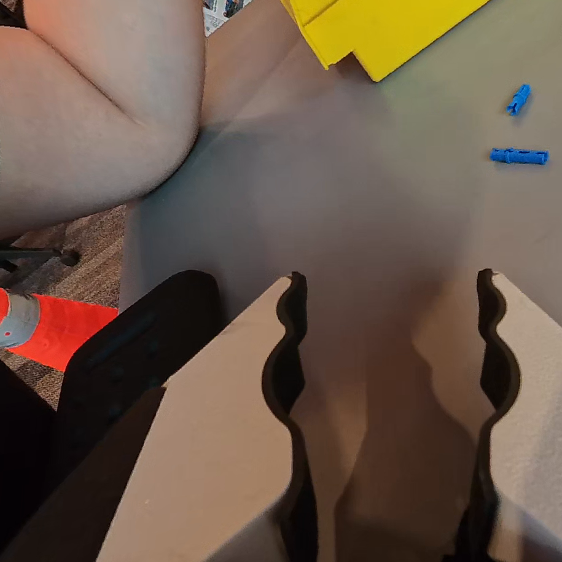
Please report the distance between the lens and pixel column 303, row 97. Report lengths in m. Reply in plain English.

The distance between the camera and pixel column 303, row 97 comes out to 0.337 metres.

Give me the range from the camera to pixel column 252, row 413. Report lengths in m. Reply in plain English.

The estimated depth of pixel column 252, row 413 from the camera is 0.088 metres.

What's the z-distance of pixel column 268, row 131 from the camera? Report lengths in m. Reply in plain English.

In camera coordinates, pixel column 268, row 131 has a depth of 0.341 metres.

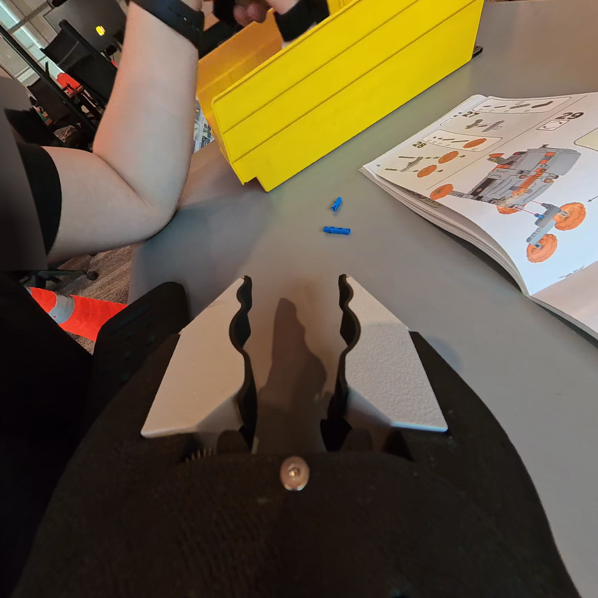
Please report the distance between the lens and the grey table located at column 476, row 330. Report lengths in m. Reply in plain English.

The distance between the camera and the grey table located at column 476, row 330 comes out to 0.139 metres.

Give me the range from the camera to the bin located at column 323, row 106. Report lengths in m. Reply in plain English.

The estimated depth of the bin located at column 323, row 106 from the camera is 0.248 metres.

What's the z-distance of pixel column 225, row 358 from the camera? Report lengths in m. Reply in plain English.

In camera coordinates, pixel column 225, row 358 has a depth of 0.082 metres.

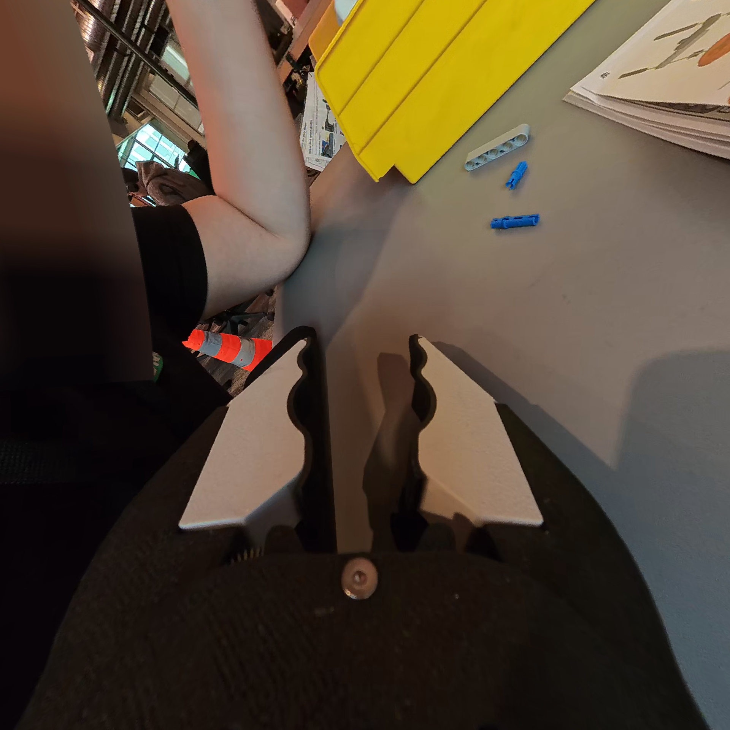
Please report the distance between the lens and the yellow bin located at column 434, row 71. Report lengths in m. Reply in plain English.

The distance between the camera and the yellow bin located at column 434, row 71 comes out to 0.194 metres.

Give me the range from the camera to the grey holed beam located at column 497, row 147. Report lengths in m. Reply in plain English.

The estimated depth of the grey holed beam located at column 497, row 147 from the camera is 0.186 metres.

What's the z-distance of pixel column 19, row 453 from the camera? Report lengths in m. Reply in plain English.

In camera coordinates, pixel column 19, row 453 has a depth of 0.157 metres.

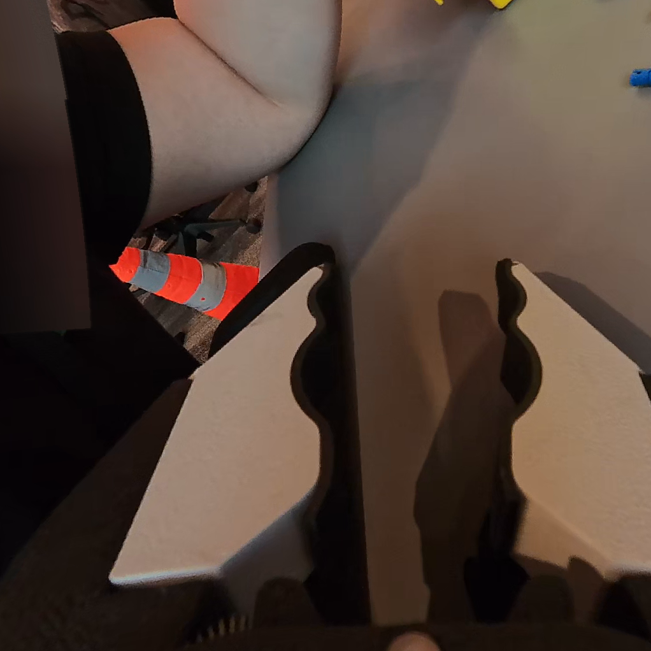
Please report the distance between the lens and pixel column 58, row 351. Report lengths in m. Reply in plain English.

The distance between the camera and pixel column 58, row 351 comes out to 0.255 metres.

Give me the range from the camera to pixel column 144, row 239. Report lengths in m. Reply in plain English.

The estimated depth of pixel column 144, row 239 from the camera is 2.481 metres.

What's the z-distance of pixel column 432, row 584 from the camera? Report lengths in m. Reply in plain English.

In camera coordinates, pixel column 432, row 584 has a depth of 0.147 metres.

